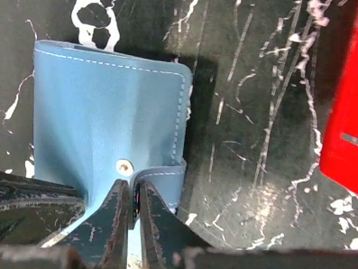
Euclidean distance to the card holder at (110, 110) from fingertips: 3.8 centimeters
